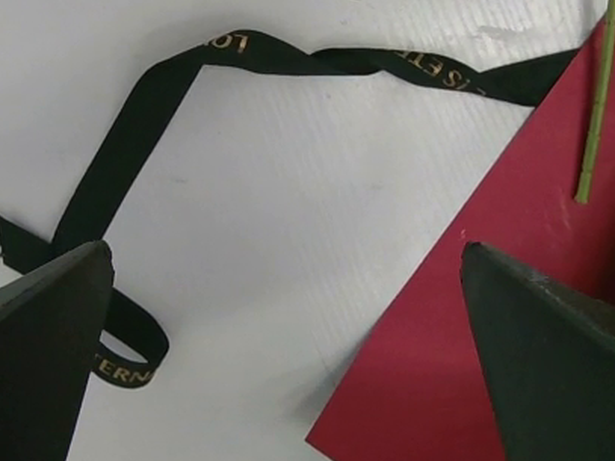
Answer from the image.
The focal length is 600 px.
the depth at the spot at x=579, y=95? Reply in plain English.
Estimated at 11.7 in.
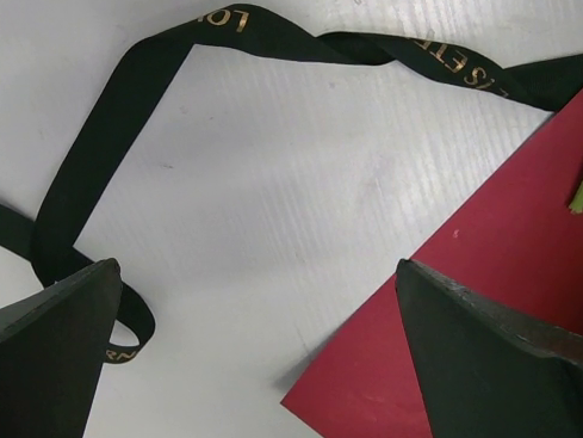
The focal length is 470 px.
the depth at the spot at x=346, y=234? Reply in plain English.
Estimated at 9.8 in.
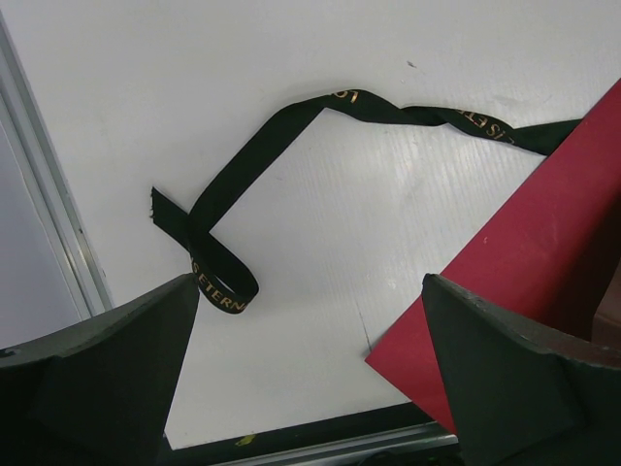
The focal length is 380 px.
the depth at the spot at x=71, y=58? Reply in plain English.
Estimated at 11.7 in.
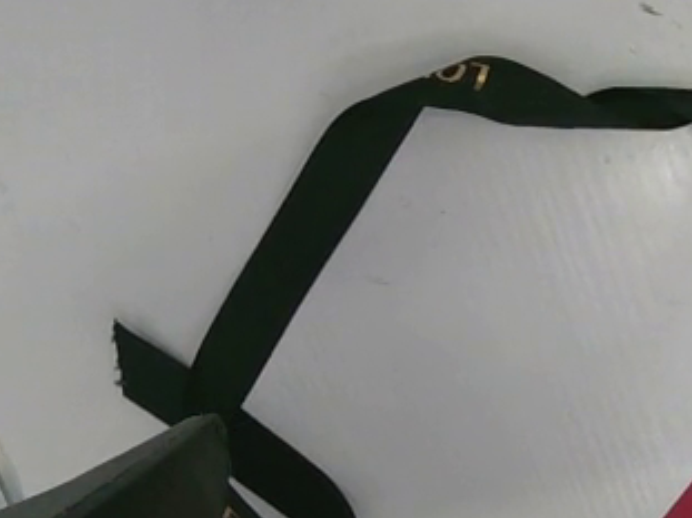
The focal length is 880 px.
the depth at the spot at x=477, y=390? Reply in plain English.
Estimated at 12.3 in.
